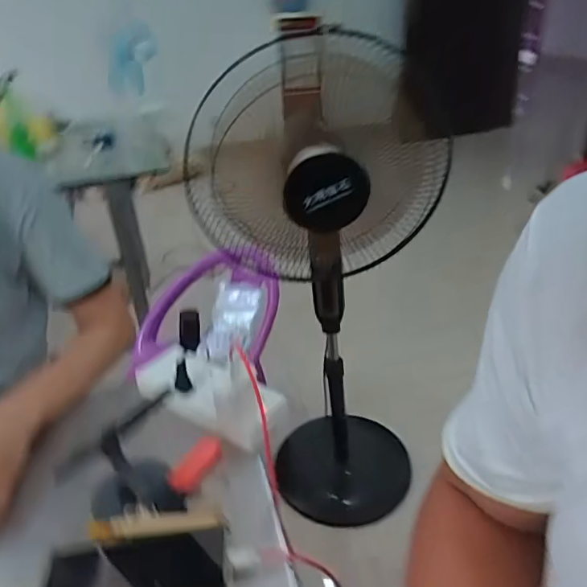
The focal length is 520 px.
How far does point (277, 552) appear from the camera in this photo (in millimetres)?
465

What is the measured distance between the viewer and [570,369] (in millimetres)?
256

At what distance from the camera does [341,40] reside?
72.4cm

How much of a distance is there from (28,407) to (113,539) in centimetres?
19.4

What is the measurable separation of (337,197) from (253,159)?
7.02 inches

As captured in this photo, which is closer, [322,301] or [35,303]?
[35,303]

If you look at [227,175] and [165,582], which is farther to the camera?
[227,175]

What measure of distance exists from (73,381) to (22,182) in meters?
0.260

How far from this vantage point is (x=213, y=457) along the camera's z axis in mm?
570

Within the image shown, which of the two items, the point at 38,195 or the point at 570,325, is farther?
the point at 38,195

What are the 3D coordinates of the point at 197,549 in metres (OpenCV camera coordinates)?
(-0.105, 0.279, 0.568)

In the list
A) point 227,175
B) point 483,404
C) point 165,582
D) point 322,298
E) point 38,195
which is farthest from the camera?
point 322,298

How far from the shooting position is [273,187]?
1026mm

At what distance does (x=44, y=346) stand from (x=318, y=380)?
97.3 cm

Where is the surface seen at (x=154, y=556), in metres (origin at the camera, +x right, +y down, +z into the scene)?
(-0.147, 0.279, 0.553)

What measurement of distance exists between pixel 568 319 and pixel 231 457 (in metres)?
0.411

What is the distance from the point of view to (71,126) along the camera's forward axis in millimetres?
2029

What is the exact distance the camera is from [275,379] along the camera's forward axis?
5.023 ft

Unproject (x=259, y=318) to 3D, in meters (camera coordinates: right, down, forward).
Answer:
(-0.096, 0.069, 1.465)

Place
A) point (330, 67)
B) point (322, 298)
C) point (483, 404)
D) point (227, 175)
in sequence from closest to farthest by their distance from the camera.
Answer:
point (483, 404)
point (330, 67)
point (227, 175)
point (322, 298)

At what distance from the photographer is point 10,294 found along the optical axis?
700mm

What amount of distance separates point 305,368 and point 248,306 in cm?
26.4

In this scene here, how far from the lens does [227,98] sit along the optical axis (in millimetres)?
802
